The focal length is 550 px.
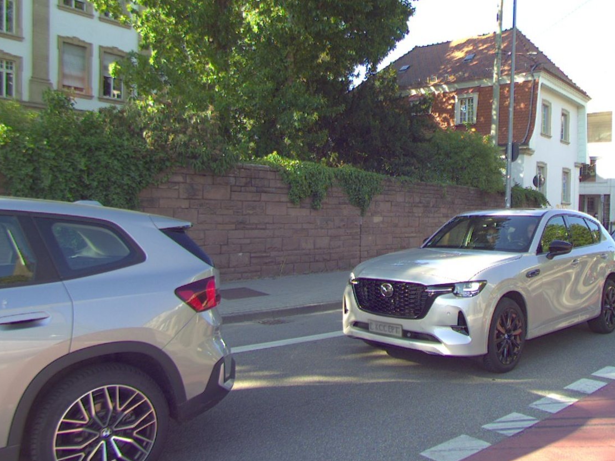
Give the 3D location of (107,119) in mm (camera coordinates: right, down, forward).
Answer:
(-3707, -1991, 10595)

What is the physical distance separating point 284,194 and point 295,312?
3.88 meters

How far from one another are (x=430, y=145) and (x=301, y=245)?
6.93m

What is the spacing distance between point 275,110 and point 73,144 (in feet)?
20.8

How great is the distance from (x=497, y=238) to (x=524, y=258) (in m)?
1.76

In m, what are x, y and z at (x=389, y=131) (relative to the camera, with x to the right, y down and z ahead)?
(2.77, -3.18, 18.22)

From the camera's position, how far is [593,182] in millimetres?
43700

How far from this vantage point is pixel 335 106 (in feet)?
49.8

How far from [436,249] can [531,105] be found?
21.4 meters

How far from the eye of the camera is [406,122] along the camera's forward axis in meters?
20.6

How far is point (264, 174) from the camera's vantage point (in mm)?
12128

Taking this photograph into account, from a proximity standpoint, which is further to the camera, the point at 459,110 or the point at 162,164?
the point at 459,110

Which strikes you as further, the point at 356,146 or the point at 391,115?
the point at 391,115

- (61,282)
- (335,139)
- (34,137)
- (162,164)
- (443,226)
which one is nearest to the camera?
(61,282)

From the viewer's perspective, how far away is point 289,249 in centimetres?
1276

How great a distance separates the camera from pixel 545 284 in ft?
19.6

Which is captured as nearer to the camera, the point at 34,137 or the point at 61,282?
the point at 61,282

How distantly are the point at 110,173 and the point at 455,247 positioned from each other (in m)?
6.23

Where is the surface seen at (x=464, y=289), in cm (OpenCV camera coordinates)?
(153, 55, 527)

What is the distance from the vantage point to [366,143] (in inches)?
701

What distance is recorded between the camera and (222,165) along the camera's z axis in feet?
36.6

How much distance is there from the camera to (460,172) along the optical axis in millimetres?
20452

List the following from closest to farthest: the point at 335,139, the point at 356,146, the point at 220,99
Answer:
the point at 220,99
the point at 356,146
the point at 335,139
